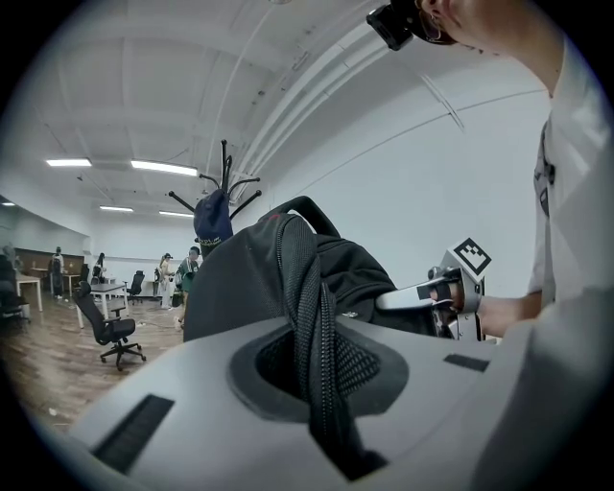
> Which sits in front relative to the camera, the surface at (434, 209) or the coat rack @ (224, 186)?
The coat rack @ (224, 186).
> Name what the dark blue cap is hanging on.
The black coat rack
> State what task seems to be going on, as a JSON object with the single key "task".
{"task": "handling a black backpack with hand-held grippers"}
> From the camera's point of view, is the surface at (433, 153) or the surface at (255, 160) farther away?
The surface at (255, 160).
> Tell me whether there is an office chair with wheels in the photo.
Yes, there is a black office chair on wheels.
